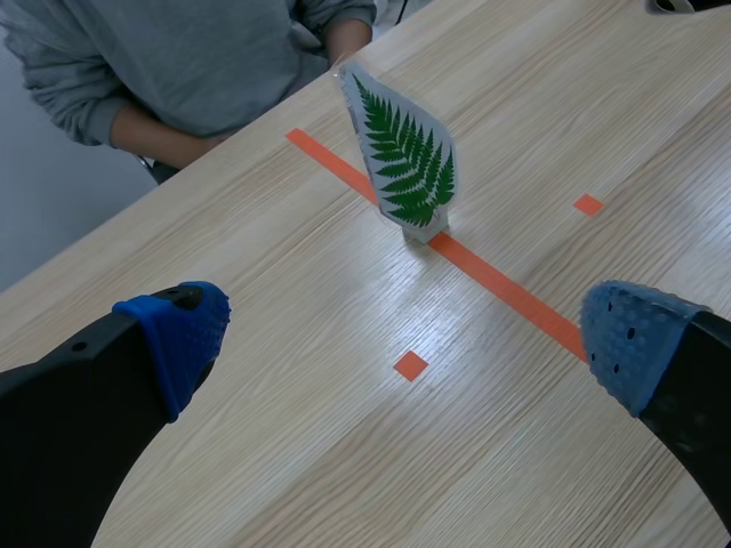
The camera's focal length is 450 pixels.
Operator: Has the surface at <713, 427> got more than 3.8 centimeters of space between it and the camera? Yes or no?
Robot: Yes
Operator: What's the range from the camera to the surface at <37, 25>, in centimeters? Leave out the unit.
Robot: 60.1
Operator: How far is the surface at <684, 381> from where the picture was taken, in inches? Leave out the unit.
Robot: 3.1
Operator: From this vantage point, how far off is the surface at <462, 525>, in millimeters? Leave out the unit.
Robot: 287
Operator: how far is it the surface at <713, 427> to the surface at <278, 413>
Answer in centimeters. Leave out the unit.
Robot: 31.8
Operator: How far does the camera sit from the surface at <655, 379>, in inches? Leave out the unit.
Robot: 3.3
